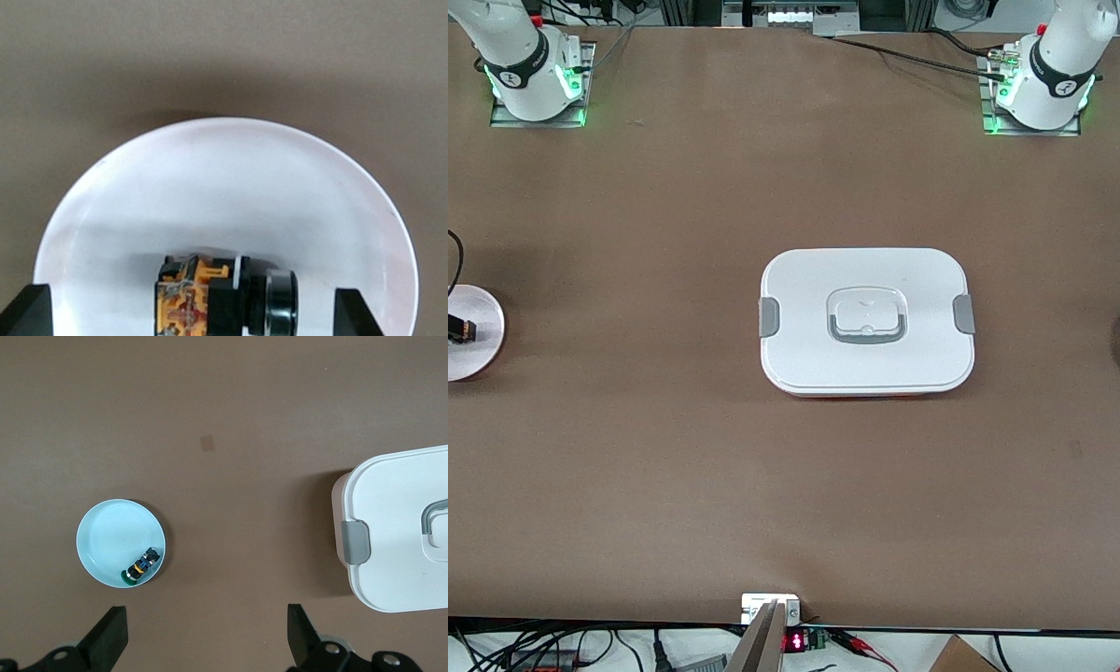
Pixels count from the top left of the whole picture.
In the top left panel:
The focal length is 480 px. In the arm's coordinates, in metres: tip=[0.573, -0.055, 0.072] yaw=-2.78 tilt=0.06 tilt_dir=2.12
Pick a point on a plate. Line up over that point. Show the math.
Plate: at (226, 179)
Going straight down, the gripper lands at: (203, 217)
Error right in the picture ≈ 0.012 m
Error up in the picture ≈ 0.020 m
Picture right, in the arm's axes = (cos(yaw), sin(yaw)) = (cos(-2.78), sin(-2.78)) = (-0.935, -0.354)
Picture up, in the arm's axes = (-sin(yaw), cos(yaw)) = (0.354, -0.935)
Move = error right * picture right + error up * picture up = 0.012 * (-0.935, -0.354) + 0.020 * (0.354, -0.935) = (-0.004, -0.023) m
Target = tip + move = (0.573, -0.055) + (-0.004, -0.023) = (0.569, -0.078) m
Length of the move = sqrt((-0.004)^2 + (-0.023)^2) = 0.023 m
Lined up to begin with (within 0.02 m)? 0.023 >= 0.02, so no
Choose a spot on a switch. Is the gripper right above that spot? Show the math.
Switch: at (220, 301)
Going straight down, the gripper lands at: (203, 217)
Error right in the picture ≈ 0.008 m
Error up in the picture ≈ -0.030 m
Picture right, in the arm's axes = (cos(yaw), sin(yaw)) = (cos(-2.78), sin(-2.78)) = (-0.935, -0.354)
Picture up, in the arm's axes = (-sin(yaw), cos(yaw)) = (0.354, -0.935)
Move = error right * picture right + error up * picture up = 0.008 * (-0.935, -0.354) + (-0.030) * (0.354, -0.935) = (-0.018, 0.025) m
Target = tip + move = (0.573, -0.055) + (-0.018, 0.025) = (0.555, -0.030) m
Length of the move = sqrt((-0.018)^2 + 0.025^2) = 0.031 m
Lined up (within 0.02 m)? 0.031 >= 0.02, so no
